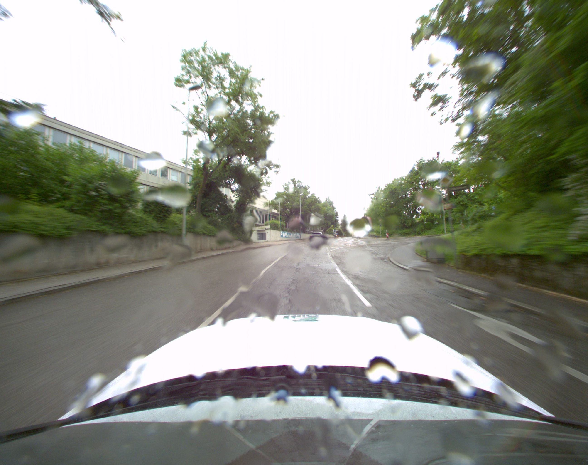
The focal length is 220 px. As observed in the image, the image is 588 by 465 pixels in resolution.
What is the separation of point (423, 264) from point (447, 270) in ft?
5.03

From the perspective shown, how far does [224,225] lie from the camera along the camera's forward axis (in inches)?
872

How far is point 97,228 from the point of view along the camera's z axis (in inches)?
354

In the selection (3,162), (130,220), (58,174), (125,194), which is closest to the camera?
(3,162)

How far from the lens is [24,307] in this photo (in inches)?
176

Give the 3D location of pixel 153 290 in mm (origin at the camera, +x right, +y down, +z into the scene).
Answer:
(-3900, 1583, 5922)

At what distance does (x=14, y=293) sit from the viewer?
5097 mm

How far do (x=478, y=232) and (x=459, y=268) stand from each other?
237 cm

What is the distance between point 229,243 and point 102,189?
13345 mm

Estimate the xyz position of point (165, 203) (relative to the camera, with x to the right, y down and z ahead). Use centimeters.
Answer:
(-785, -161, 1306)

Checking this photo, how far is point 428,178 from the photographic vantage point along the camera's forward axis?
42.4 metres

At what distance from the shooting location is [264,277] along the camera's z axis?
7.61 meters

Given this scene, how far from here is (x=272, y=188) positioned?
3027cm

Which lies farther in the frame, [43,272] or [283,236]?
[283,236]

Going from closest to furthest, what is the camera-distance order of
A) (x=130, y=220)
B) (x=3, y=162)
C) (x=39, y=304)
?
(x=39, y=304) < (x=3, y=162) < (x=130, y=220)

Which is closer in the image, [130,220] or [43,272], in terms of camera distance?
[43,272]

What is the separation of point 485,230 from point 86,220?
16428mm

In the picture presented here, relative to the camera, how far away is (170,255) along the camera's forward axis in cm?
1364

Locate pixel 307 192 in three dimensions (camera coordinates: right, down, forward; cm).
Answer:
(261, -1001, 5811)

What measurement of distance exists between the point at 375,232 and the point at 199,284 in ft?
152

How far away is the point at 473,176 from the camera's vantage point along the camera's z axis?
1640 centimetres

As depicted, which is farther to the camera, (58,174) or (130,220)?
(58,174)

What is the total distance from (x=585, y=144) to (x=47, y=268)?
50.5 feet
